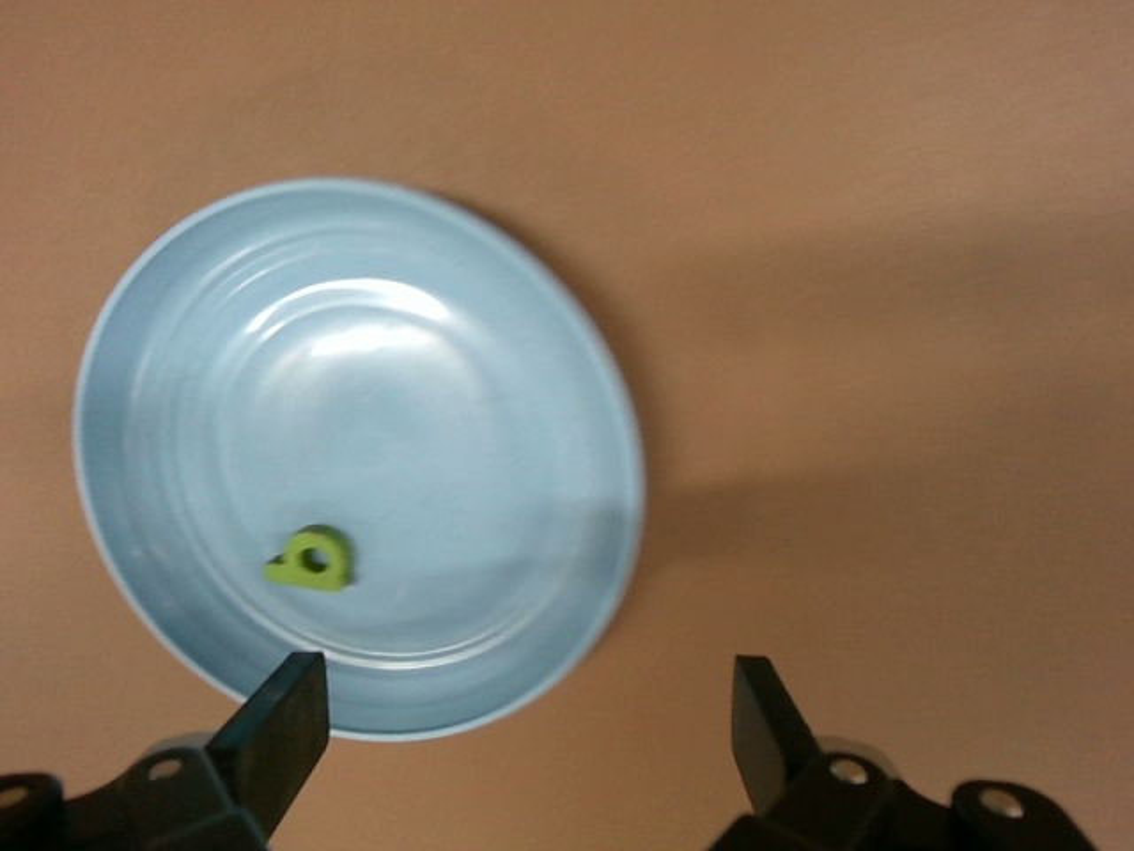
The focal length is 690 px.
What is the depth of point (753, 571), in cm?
25.4
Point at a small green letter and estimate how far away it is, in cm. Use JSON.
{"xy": [312, 559], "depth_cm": 26.3}
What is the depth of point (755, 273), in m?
0.230
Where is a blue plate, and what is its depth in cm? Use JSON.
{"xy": [357, 355], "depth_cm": 24.6}
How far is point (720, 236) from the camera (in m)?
0.228
